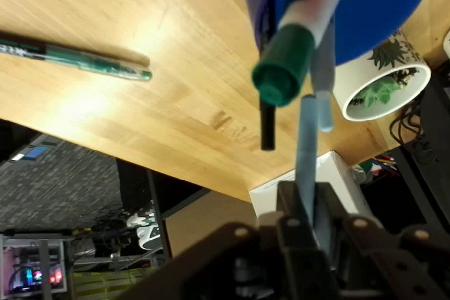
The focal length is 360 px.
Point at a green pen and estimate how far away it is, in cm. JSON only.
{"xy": [11, 44], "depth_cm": 22.9}
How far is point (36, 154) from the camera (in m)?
1.494
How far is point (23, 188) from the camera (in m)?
2.398
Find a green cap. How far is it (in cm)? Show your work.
Pixel: (280, 71)
Edges: (265, 102), (303, 26)
Apparent size = √((303 - 265)² + (102 - 26)²) = 85 px
True size ≈ 2.6 cm
Distance = focal length · true size / apparent size = 360 · 2.6 / 85 = 11.0 cm
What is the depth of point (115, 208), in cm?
310.8
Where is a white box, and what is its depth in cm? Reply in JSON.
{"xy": [332, 168], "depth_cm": 55.2}
